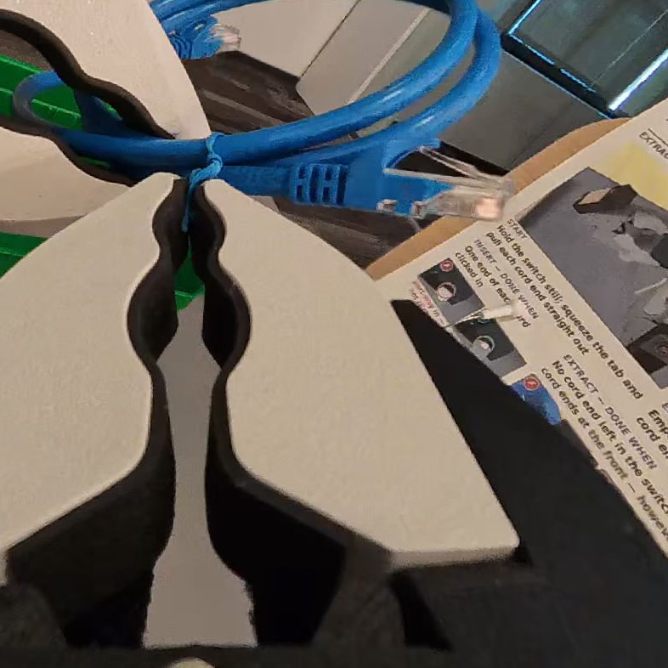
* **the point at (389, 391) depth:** 8.6 cm
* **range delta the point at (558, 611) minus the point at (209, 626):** -35.2 cm
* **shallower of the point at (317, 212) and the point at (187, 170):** The point at (187, 170)
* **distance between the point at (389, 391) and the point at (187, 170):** 7.7 cm
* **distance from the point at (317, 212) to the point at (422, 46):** 130.1 cm
